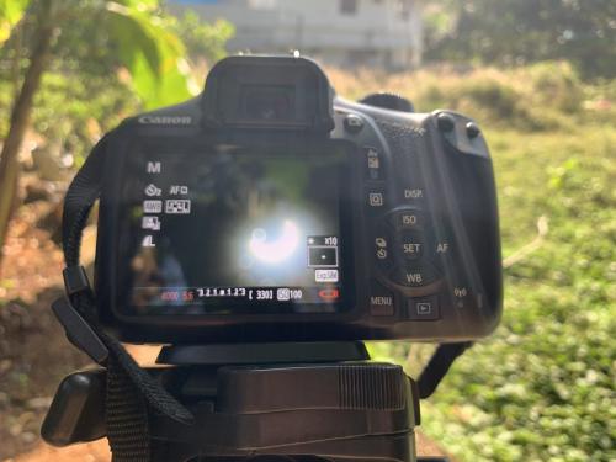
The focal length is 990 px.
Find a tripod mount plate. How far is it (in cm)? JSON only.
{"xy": [263, 354], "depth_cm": 31.0}
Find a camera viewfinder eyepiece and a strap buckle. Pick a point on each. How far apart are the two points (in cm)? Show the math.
Camera viewfinder eyepiece: pixel (267, 95), depth: about 33.2 cm
Strap buckle: pixel (79, 330), depth: about 30.1 cm
Offset across the image: about 9.4 cm
Depth offset = 33.2 - 30.1 = 3.1 cm
Distance = sqrt(offset across the image^2 + depth offset^2) = sqrt(9.4^2 + 3.1^2) = 9.9 cm
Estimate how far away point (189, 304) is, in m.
0.315
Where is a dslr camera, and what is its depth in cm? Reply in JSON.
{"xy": [295, 216], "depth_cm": 32.1}
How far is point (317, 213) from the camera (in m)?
0.321
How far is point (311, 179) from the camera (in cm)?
32.1
